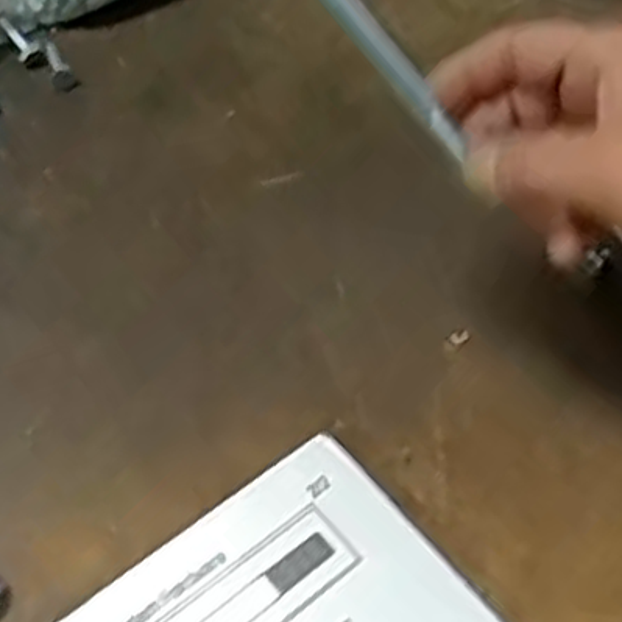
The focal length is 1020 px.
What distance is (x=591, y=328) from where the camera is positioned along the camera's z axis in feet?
1.517

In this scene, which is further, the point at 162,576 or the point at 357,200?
the point at 357,200

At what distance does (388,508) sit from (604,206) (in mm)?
141

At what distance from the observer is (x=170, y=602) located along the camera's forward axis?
0.357 meters

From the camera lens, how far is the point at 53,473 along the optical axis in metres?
0.397

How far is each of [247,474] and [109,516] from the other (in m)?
0.055

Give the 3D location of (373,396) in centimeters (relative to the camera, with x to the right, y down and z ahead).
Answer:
(2.6, 3.6, 43.2)

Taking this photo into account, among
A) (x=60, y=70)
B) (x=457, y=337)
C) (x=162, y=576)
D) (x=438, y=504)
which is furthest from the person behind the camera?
(x=60, y=70)

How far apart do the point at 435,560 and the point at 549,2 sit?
0.382 m

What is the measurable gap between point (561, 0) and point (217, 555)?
42.2 cm

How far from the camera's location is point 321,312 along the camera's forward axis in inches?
18.13

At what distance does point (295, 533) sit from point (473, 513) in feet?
0.253

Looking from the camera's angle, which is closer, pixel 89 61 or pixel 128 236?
pixel 128 236

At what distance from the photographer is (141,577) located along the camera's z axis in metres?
0.365

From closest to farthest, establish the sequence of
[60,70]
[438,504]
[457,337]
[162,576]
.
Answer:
1. [162,576]
2. [438,504]
3. [457,337]
4. [60,70]

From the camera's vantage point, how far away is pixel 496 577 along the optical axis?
0.402 metres

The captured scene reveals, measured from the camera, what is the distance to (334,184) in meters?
0.491

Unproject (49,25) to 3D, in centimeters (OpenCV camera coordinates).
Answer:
(-14.4, -15.7, 54.4)

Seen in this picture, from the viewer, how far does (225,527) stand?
380mm

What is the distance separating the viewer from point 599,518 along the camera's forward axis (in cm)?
42.2

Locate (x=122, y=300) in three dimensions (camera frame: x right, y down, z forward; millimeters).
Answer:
(-84, -5, 452)

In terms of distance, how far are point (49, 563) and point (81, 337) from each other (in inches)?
4.06
